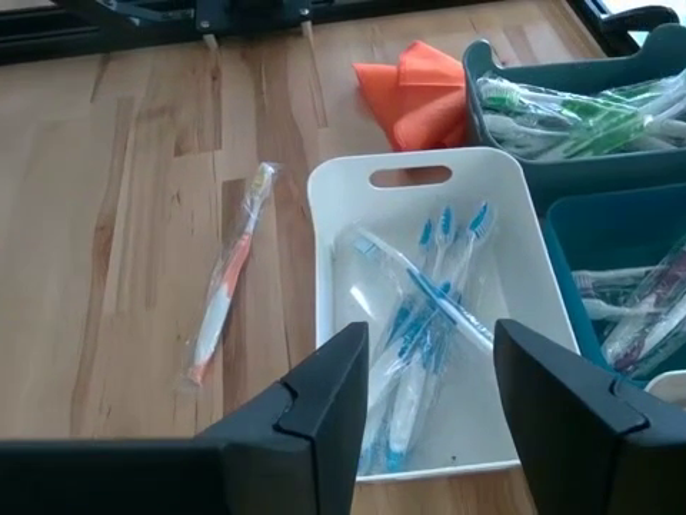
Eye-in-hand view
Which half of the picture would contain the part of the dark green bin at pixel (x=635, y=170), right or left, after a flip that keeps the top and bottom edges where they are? left
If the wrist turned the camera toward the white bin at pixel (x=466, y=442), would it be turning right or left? right
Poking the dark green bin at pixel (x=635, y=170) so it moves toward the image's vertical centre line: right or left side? right
